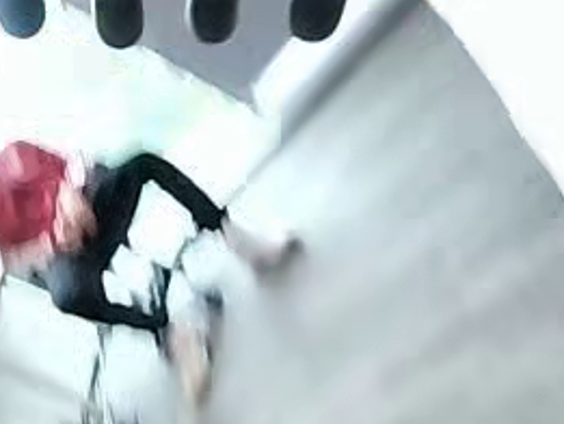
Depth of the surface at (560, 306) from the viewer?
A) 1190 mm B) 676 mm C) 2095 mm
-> A
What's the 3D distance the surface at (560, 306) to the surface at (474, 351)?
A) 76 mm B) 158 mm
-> B
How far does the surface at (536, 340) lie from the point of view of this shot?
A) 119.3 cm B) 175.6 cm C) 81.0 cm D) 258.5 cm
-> A
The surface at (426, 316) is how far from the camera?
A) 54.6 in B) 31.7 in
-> A
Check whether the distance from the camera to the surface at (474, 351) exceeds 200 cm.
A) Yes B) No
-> B
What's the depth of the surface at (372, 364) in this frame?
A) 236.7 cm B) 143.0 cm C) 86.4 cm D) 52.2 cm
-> B
